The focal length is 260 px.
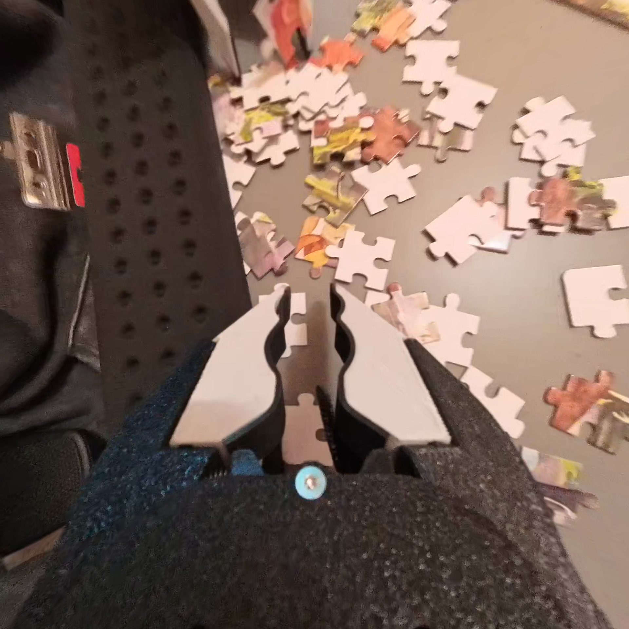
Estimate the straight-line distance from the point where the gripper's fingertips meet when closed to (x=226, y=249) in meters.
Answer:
0.064

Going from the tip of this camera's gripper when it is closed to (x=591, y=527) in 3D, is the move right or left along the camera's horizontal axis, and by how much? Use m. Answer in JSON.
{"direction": "right", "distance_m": 0.147}

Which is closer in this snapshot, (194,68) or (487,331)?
(487,331)

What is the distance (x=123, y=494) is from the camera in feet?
0.175

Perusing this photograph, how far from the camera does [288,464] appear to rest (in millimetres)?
160

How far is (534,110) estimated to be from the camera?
17.2 centimetres

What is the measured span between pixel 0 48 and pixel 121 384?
294 millimetres

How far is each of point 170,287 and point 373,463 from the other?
0.154m

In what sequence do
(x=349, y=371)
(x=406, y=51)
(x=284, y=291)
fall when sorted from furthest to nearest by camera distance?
(x=406, y=51)
(x=284, y=291)
(x=349, y=371)

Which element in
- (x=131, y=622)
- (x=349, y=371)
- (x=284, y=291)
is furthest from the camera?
(x=284, y=291)

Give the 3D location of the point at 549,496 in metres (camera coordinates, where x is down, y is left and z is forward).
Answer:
(0.099, -0.128, 0.144)

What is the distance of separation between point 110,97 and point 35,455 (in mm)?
273

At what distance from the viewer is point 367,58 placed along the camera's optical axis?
191mm

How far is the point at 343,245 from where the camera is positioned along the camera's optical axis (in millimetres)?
174

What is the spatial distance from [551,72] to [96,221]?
1.035ft

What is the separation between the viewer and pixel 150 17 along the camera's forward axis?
0.630 ft

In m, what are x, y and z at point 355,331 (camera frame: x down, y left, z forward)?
(0.006, -0.015, 0.098)

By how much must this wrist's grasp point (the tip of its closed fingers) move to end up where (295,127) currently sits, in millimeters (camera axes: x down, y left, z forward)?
(-119, 13, 38)

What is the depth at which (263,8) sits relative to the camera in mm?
176

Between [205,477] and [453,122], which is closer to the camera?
[205,477]

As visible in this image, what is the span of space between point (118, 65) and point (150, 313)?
0.183 metres

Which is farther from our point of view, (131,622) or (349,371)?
(349,371)

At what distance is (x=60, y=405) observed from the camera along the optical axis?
251mm

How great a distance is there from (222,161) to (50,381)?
9.63 inches

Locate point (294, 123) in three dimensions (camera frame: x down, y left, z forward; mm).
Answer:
(-138, 15, 191)

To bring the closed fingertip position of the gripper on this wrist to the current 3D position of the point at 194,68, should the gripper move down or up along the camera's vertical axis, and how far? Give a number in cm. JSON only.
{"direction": "up", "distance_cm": 16.4}

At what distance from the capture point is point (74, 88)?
0.190 m
